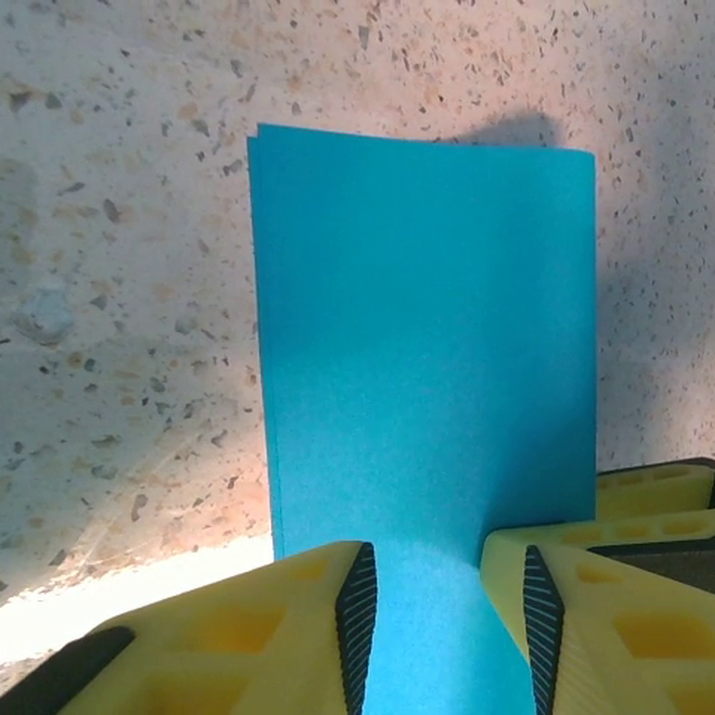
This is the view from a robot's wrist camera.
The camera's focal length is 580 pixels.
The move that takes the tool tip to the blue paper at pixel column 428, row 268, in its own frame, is 6 mm to the left, 29 mm up and 63 mm forward.
